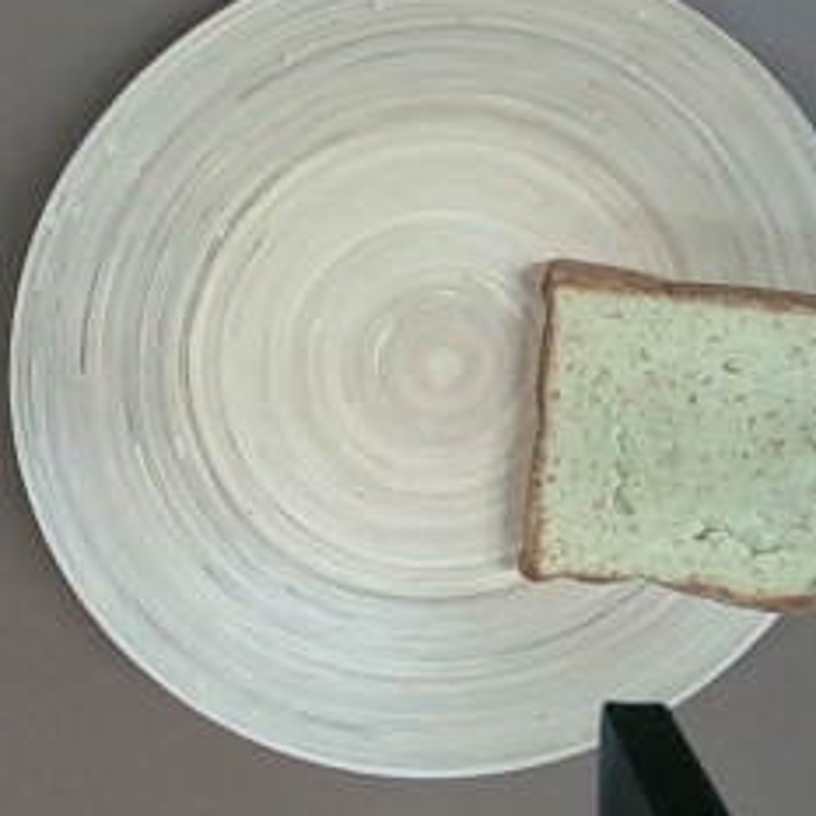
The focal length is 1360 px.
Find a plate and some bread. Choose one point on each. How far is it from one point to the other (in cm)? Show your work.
Plate: pixel (274, 302), depth ≈ 48.4 cm
Bread: pixel (744, 443), depth ≈ 46.2 cm
Gap across the image ≈ 16.7 cm
Depth gap = 48.4 − 46.2 = 2.2 cm
Straight-line distance = √(gap across the image² + depth gap²) = √(16.7² + 2.2²) = 16.8 cm
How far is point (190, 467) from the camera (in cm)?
48.8
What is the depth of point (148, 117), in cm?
44.5
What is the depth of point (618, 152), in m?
0.47
